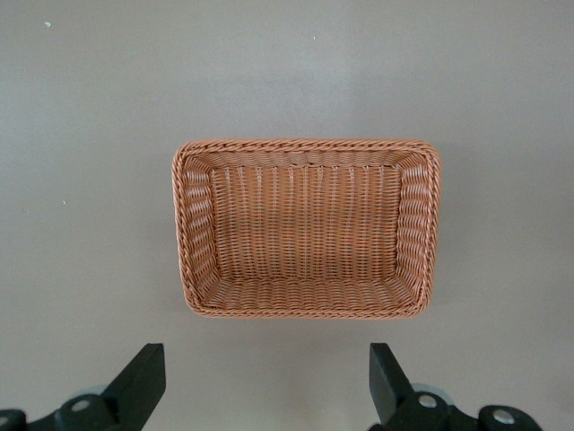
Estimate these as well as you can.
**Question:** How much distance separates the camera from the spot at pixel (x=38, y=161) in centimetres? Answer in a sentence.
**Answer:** The depth is 50.5 cm.

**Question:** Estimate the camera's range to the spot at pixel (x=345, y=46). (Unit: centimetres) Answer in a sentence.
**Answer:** It's about 46.3 cm away.

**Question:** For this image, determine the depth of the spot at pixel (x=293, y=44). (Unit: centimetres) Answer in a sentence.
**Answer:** The spot at pixel (x=293, y=44) sits about 46.4 cm away.

